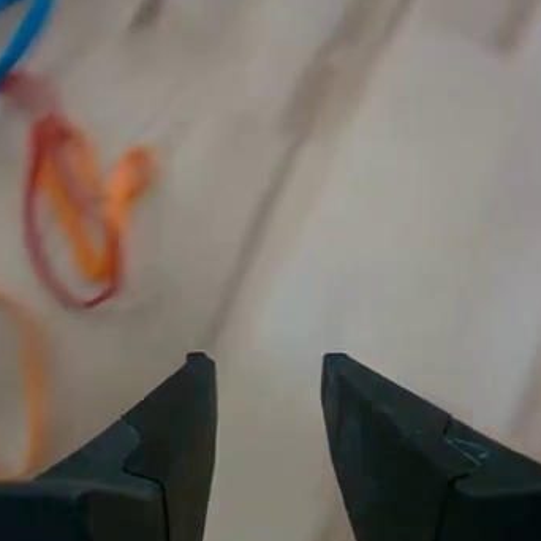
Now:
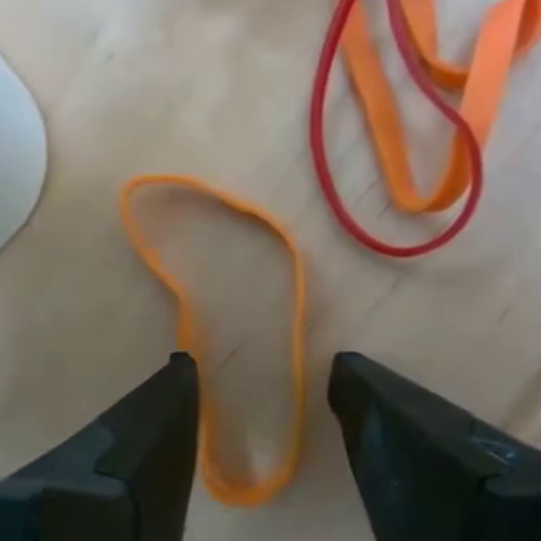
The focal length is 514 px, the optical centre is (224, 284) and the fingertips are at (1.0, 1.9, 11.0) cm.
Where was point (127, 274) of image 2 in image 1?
out of view
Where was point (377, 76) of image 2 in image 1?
[68, 200]
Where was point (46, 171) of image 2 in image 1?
out of view
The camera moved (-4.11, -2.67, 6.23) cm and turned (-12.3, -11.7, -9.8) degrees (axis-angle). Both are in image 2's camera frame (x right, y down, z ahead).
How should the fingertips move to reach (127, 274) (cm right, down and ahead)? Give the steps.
In image 1: out of view, so can't triangulate
Estimated depth ≈ 11.4 cm
Right of the camera = (x − centre x) × depth / focal length = (127 − 224) × 11.4 / 514 = -2.2 cm
Down from the camera = (y − centre y) × depth / focal length = (274 − 284) × 11.4 / 514 = -0.2 cm
From the fingertips = (right, down, depth) − fingertips = (-2.2, -0.2, 11.4) − (1.0, 1.9, 11.0) = (-3.2, -2.1, 0.4) cm
Would closing now pinch that exact spot? no
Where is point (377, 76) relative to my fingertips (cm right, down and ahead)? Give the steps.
In image 1: (68, 200)
Lens distortion: small
Without the rotation = (68, 200) rotated by (12.3, 11.7, 9.8) degrees = (197, 69)
Parallax in x = 197 − 377 = -180 px
Pixels from centre = 197 − 224 = -27 px
Depth = (focal length × move right − pixels from centre × move ahead) / parallax = (514 × (-4.11) − (-27) × 6.23) / (-180) = (-2112.54 − (-168.21)) / (-180) = -1944.33 / (-180) = 10.8 cm
Right of the camera = (x − centre x) × depth / focal length = (377 − 224) × 10.8 / 514 = 3.2 cm
Down from the camera = (y − centre y) × depth / focal length = (76 − 284) × 10.8 / 514 = -4.4 cm
From the fingertips = (right, down, depth) − fingertips = (3.2, -4.4, 10.8) − (1.0, 1.9, 11.0) = (2.2, -6.3, -0.2) cm
Would closing now pinch that exact spot? no
